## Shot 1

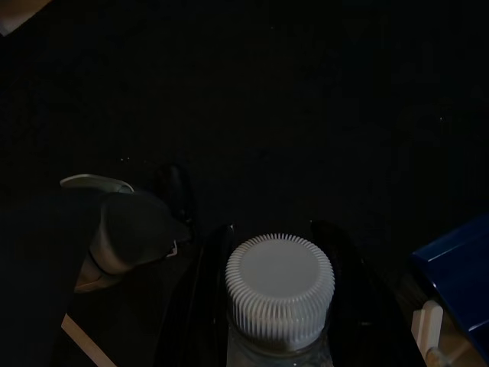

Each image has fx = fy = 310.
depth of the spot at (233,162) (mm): 611
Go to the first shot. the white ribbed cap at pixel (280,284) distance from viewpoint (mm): 69
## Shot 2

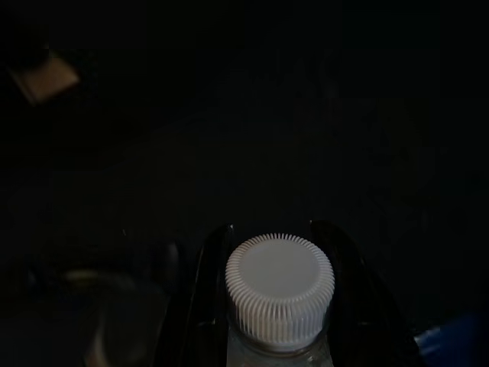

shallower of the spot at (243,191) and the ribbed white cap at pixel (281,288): ribbed white cap at pixel (281,288)
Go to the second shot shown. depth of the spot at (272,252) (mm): 80
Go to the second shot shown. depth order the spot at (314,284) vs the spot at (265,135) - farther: spot at (265,135)
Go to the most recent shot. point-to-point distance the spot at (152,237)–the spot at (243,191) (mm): 204
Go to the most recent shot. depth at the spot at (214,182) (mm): 619
